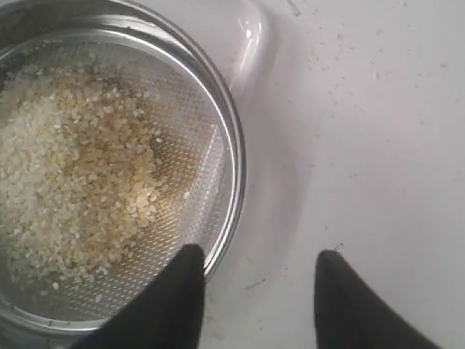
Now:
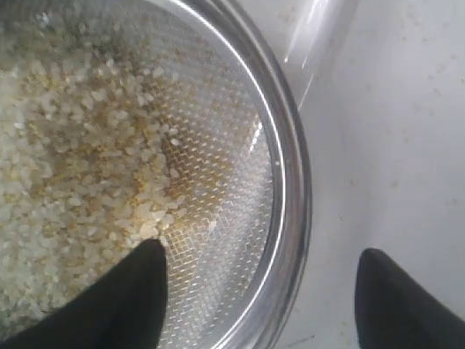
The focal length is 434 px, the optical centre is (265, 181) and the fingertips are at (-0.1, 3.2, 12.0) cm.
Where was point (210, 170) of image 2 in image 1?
[183, 160]
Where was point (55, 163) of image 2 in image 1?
[80, 151]
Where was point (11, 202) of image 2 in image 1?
[50, 179]
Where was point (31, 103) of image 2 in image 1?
[64, 114]
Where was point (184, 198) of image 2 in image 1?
[166, 178]
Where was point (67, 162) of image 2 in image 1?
[88, 150]
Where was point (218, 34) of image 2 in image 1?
[186, 68]
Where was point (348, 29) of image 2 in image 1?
[272, 64]
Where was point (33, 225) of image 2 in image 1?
[65, 194]
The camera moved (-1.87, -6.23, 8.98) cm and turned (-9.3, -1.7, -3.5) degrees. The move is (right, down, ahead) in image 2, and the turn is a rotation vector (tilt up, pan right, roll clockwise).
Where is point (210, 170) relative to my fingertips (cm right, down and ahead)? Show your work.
Match in image 1: (183, 160)
Lens distortion: small
Corrected for the turn = (183, 160) rotated by (9.3, 1.7, 3.5) degrees = (198, 84)
Parallax in y = 84 - 170 = -86 px
Pixels from centre = 84 - 181 = -97 px
Depth = (focal length * move down - pixels from centre * move ahead) / parallax = (434 * (-6.23) - (-97) * 8.98) / (-86) = (-2703.82 - (-871.06)) / (-86) = -1832.76 / (-86) = 21.3 cm
Right of the camera = (x - centre x) * depth / focal length = (210 - 265) * 21.3 / 434 = -2.7 cm
Down from the camera = (y - centre y) * depth / focal length = (170 - 181) * 21.3 / 434 = -0.5 cm
From the fingertips = (right, down, depth) - fingertips = (-2.7, -0.5, 21.3) - (-0.1, 3.2, 12.0) = (-2.6, -3.7, 9.3) cm
If I closed now, would that point be between the fingertips? no
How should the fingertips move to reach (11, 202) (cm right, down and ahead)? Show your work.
Match in image 1: (50, 179)
Lens distortion: small
Corrected for the turn = (50, 179) rotated by (9.3, 1.7, 3.5) degrees = (65, 96)
Parallax in y = 96 - 202 = -106 px
Pixels from centre = 96 - 181 = -85 px
Depth = (focal length * move down - pixels from centre * move ahead) / parallax = (434 * (-6.23) - (-85) * 8.98) / (-106) = (-2703.82 - (-763.3)) / (-106) = -1940.52 / (-106) = 18.3 cm
Right of the camera = (x - centre x) * depth / focal length = (11 - 265) * 18.3 / 434 = -10.7 cm
Down from the camera = (y - centre y) * depth / focal length = (202 - 181) * 18.3 / 434 = 0.9 cm
From the fingertips = (right, down, depth) - fingertips = (-10.7, 0.9, 18.3) - (-0.1, 3.2, 12.0) = (-10.6, -2.3, 6.3) cm
If I closed now, would that point be between the fingertips? no
